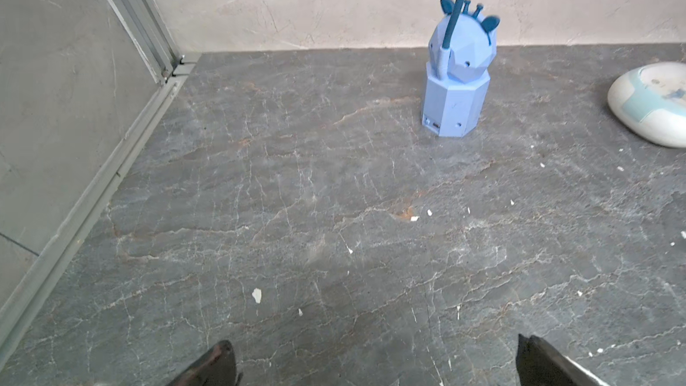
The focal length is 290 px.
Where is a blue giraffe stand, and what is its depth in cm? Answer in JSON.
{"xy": [463, 41], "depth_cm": 24.0}
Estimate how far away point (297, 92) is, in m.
0.35
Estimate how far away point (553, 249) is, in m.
0.23
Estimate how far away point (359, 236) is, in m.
0.23
